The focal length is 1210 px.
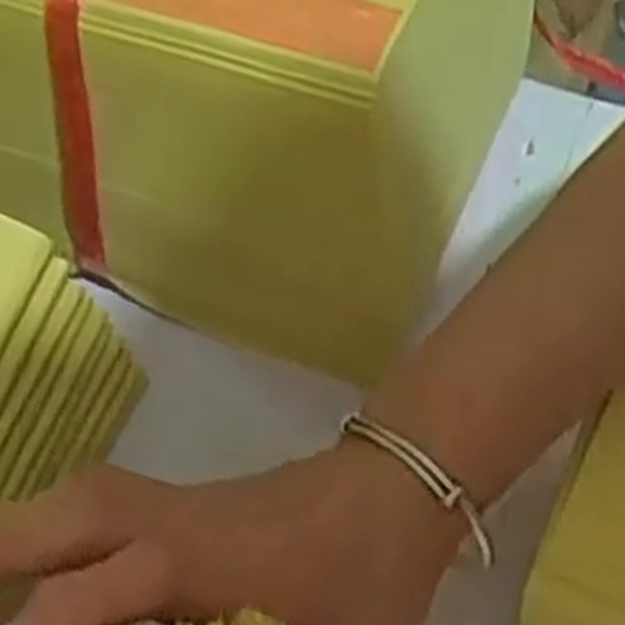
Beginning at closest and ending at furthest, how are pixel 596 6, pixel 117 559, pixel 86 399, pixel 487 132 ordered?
pixel 117 559
pixel 86 399
pixel 487 132
pixel 596 6

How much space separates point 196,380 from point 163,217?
8.7cm

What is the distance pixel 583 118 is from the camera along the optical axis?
55.1 cm

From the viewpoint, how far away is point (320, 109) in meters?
0.352

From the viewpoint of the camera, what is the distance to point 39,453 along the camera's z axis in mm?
440

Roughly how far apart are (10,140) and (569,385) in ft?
0.725

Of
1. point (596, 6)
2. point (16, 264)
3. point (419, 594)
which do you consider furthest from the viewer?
point (596, 6)

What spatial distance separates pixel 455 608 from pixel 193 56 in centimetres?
21.1

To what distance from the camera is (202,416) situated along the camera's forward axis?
0.497m

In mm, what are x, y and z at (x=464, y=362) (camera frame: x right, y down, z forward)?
(46, 15, 369)

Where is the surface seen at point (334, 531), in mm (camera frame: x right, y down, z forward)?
(6, 60, 339)

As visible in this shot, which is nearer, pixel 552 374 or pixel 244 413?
pixel 552 374

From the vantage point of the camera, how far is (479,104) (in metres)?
0.593

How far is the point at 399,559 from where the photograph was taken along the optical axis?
1.110ft

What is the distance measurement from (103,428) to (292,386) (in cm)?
7.8

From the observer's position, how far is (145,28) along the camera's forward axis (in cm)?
36.0

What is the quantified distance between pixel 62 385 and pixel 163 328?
7.1 centimetres

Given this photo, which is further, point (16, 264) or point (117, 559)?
point (16, 264)

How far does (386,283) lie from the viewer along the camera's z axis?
1.379ft

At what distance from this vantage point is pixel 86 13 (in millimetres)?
365

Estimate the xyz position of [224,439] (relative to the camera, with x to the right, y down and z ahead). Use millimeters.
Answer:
(-36, 51, 496)

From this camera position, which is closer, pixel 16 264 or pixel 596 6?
pixel 16 264
